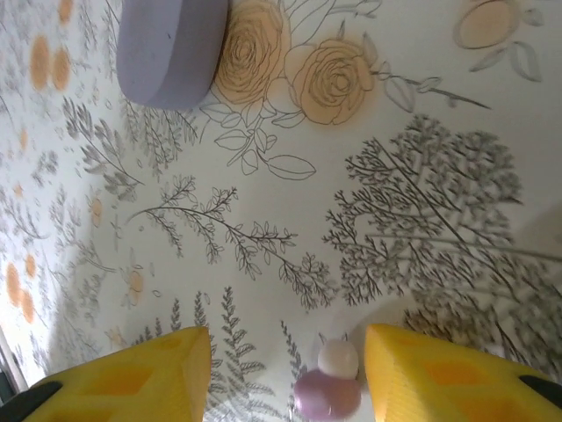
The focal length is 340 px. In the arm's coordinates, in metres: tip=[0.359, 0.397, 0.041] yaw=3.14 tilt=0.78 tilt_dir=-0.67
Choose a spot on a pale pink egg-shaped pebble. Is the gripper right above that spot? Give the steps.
Pale pink egg-shaped pebble: pixel (325, 397)
Spot straight below the gripper: (331, 319)
Error right in the image ≈ 0.005 m
Error up in the image ≈ -0.019 m
Image right, in the arm's axes = (cos(yaw), sin(yaw)) = (cos(3.14), sin(3.14)) = (-1.000, 0.002)
Image up, in the arm's axes = (-sin(yaw), cos(yaw)) = (-0.002, -1.000)
Move = error right * image right + error up * image up = 0.005 * (-1.000, 0.002) + (-0.019) * (-0.002, -1.000) = (-0.005, 0.019) m
New position = tip + move = (0.359, 0.397) + (-0.005, 0.019) = (0.354, 0.416) m
Distance to move = sqrt((-0.005)^2 + 0.019^2) = 0.01965 m
Lined up (within 0.02 m)? 0.01965 < 0.02, so yes
